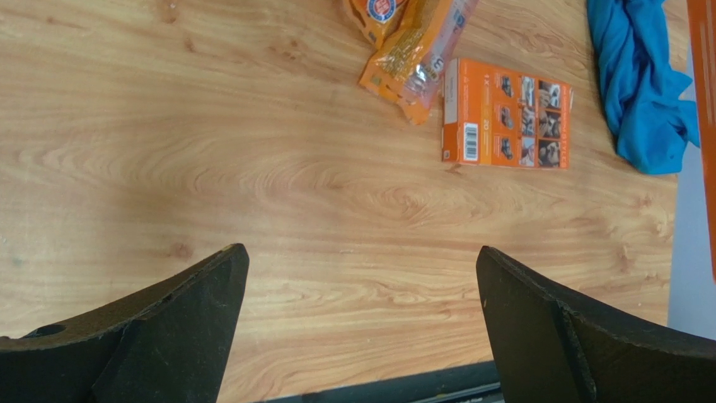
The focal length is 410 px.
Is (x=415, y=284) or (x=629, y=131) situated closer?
(x=415, y=284)

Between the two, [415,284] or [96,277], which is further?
[415,284]

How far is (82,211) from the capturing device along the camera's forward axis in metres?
0.25

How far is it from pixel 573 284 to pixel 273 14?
478mm

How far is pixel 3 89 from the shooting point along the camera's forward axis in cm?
23.4

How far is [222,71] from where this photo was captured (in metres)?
0.29

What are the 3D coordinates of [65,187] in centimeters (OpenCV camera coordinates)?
(-17.8, -0.8, 24.9)

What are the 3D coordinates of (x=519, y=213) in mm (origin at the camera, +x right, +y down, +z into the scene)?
(186, 14, 466)

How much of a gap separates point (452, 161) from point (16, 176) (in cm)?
32.6

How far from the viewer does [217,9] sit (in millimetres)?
291

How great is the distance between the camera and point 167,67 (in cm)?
27.6

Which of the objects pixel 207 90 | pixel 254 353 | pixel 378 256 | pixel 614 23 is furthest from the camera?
pixel 614 23

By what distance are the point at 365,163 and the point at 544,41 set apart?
11.48 inches

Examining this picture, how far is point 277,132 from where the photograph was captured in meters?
0.32

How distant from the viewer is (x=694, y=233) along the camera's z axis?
2.192 feet

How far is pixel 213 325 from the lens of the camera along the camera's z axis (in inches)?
4.51

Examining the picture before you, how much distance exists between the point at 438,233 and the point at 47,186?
1.025ft

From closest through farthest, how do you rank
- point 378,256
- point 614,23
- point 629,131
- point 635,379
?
point 635,379 → point 378,256 → point 614,23 → point 629,131

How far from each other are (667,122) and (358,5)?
1.623 ft

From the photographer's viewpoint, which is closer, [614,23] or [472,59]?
[472,59]

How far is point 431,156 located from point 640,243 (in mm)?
437

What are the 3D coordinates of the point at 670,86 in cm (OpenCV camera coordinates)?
(49.7, -18.3, 63.5)

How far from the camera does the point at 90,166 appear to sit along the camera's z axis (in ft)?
0.84
